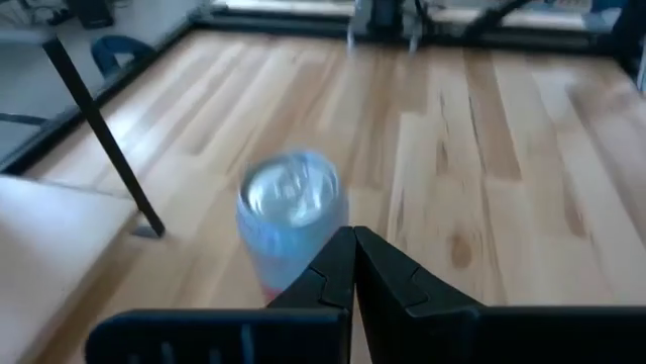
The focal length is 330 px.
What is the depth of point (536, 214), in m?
0.310
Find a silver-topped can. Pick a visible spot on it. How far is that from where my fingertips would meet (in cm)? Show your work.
Where the fingertips would meet: at (355, 242), depth: about 11.0 cm
Silver-topped can: at (293, 198), depth: about 17.3 cm
Forward = object depth - fingertip depth = 17.3 - 11.0 = 6.3 cm
Right of the fingertips: about -2.7 cm
Down from the fingertips: about -1.2 cm
Distance = sqrt(forward^2 + right^2 + down^2) = sqrt(6.3^2 + (-2.7)^2 + (-1.2)^2) = 7.0 cm
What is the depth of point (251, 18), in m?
0.631
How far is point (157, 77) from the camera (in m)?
0.514
